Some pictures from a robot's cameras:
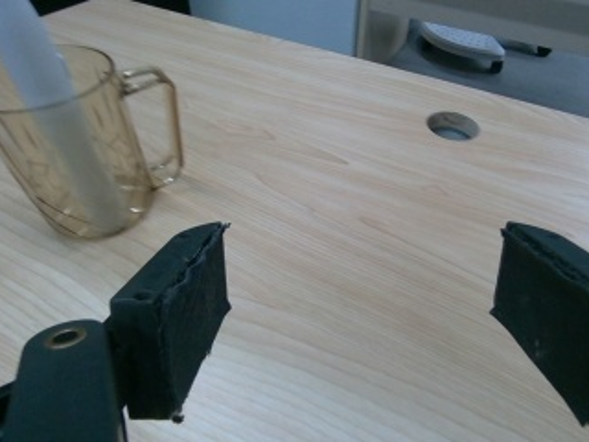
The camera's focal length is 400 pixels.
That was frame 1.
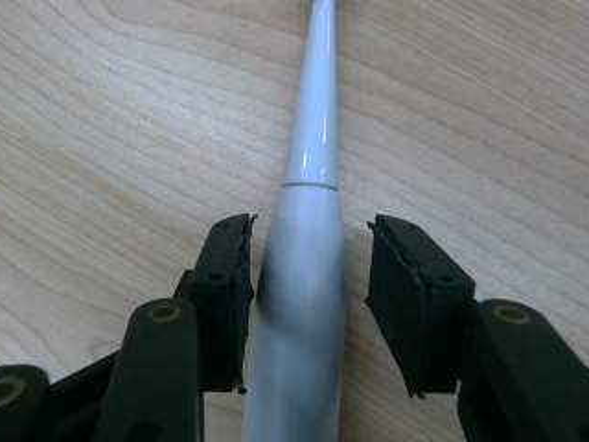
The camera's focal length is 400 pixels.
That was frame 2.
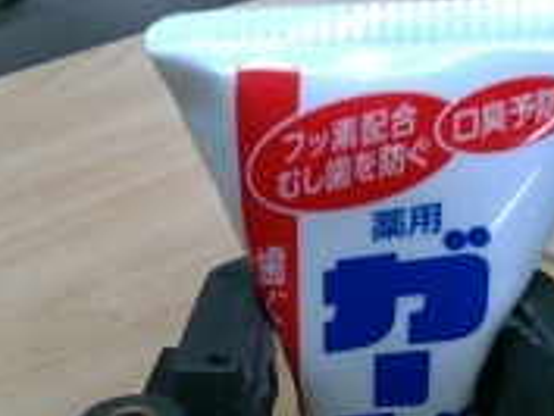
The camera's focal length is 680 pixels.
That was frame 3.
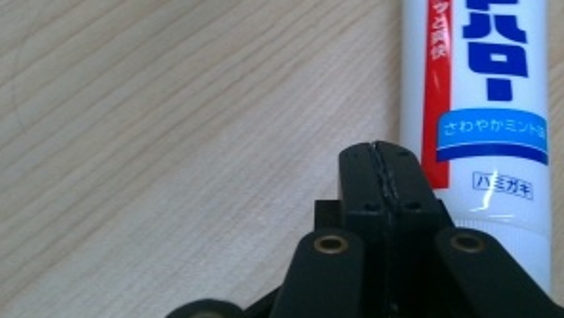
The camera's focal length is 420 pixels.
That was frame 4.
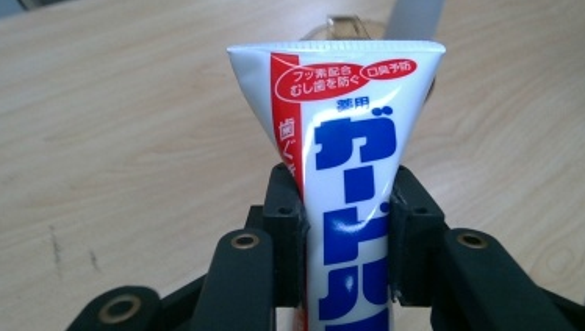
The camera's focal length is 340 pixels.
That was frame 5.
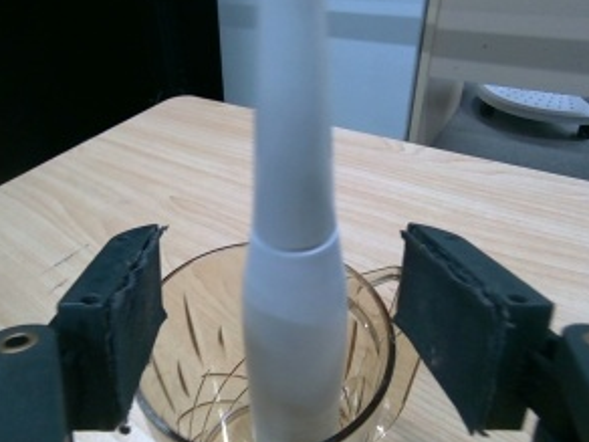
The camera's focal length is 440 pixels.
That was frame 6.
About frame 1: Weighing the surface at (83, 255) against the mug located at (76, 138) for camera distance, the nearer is the mug located at (76, 138).
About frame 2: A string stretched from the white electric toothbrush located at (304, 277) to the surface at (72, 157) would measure 90 millimetres.
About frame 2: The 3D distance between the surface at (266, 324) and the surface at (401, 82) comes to 87 millimetres.
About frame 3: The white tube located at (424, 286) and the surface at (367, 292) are 7 millimetres apart.
